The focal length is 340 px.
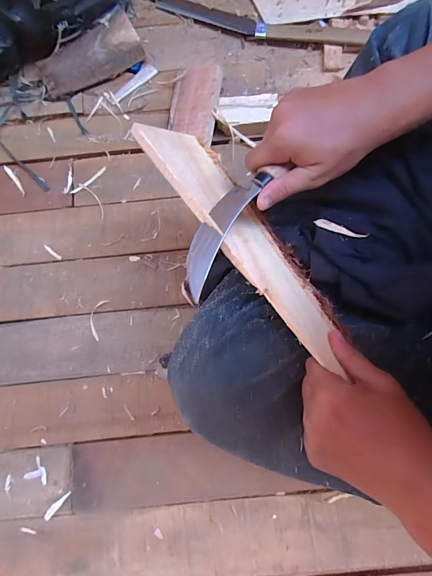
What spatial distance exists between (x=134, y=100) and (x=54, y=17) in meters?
0.168

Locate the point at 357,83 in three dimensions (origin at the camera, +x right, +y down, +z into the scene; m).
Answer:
(0.116, -0.167, 0.274)

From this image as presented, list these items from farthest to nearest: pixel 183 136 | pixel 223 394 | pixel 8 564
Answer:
1. pixel 8 564
2. pixel 183 136
3. pixel 223 394

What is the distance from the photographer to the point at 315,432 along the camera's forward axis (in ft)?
0.800

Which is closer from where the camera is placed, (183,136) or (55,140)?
(183,136)

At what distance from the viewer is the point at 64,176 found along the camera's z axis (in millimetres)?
552

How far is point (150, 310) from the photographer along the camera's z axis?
0.516 meters

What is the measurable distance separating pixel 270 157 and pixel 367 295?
0.153 metres

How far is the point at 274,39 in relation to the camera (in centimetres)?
57.1

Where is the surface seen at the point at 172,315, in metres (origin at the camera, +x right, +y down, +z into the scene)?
(-0.067, 0.042, 0.512)

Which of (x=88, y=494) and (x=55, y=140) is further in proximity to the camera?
(x=55, y=140)

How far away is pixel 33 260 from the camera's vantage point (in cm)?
53.6

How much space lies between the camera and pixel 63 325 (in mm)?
515

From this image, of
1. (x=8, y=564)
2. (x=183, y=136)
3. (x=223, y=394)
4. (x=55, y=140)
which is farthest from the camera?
(x=55, y=140)

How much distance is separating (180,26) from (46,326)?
564 millimetres

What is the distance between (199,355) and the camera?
0.940 feet

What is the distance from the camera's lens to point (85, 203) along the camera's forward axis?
54.7cm

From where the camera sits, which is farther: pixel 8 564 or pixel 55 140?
pixel 55 140

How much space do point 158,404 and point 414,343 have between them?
34.5 centimetres

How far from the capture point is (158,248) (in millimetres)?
534

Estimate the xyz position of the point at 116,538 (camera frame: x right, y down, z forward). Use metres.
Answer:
(-0.139, 0.349, 0.473)

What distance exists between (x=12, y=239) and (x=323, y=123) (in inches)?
19.75

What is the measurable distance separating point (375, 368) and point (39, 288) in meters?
0.485
